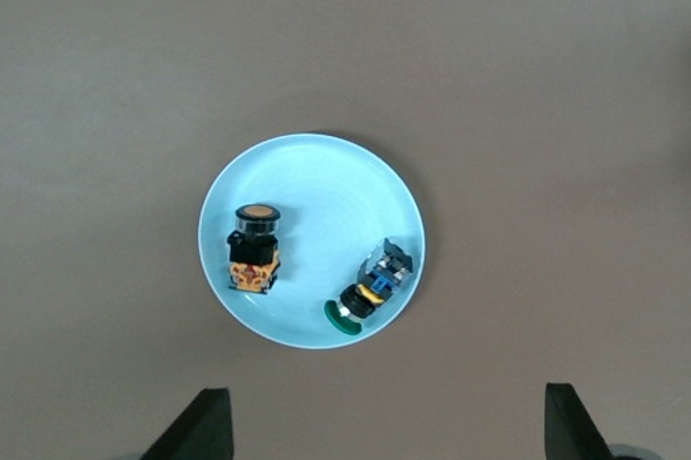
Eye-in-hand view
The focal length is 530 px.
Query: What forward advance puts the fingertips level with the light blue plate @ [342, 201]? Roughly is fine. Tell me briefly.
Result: 28 centimeters more.
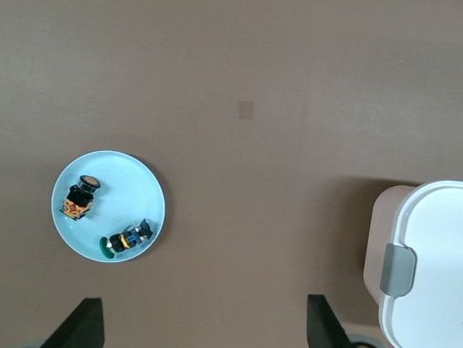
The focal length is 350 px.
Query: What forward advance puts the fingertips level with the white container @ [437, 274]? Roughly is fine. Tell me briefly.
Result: 26 centimeters more.
